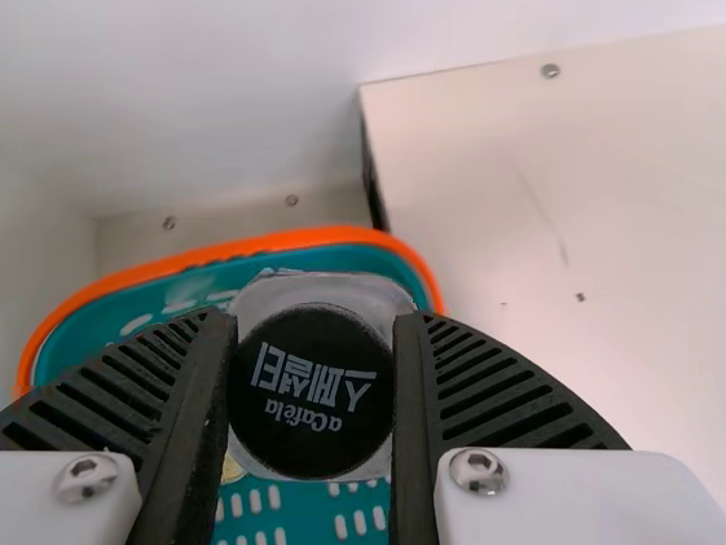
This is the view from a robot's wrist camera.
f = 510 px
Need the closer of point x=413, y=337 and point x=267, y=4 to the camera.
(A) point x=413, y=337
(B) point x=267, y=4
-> (A) point x=413, y=337
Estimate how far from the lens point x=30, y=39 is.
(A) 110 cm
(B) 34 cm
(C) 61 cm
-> (B) 34 cm
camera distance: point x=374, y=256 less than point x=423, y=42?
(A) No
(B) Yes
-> (B) Yes
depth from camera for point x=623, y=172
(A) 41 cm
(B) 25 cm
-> (A) 41 cm
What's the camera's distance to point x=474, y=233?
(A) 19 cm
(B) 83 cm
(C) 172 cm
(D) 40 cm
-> (D) 40 cm
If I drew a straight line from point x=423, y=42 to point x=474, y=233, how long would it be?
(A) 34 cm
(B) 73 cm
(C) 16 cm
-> (C) 16 cm
